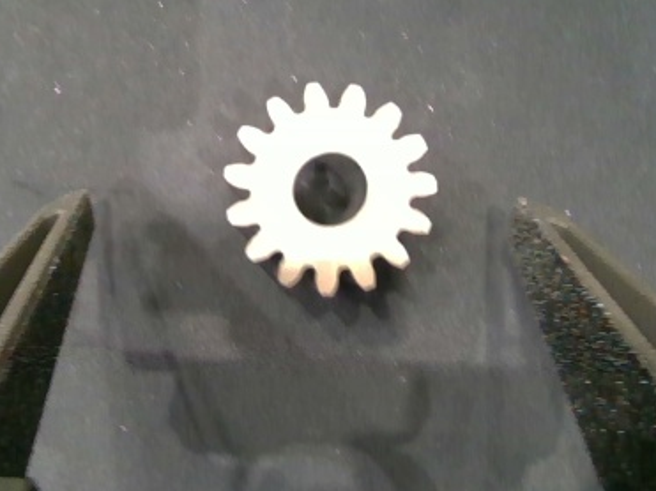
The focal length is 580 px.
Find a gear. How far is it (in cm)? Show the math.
Position in the image: (326, 131)
Endpoints: (244, 189), (435, 189)
Size in the image = 435 - 244 = 191 px
True size: about 3.9 cm
Distance = focal length * true size / size in the image = 580 * 3.9 / 191 = 11.8 cm
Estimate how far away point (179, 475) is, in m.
0.139
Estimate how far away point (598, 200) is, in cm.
14.1
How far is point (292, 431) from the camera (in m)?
0.140
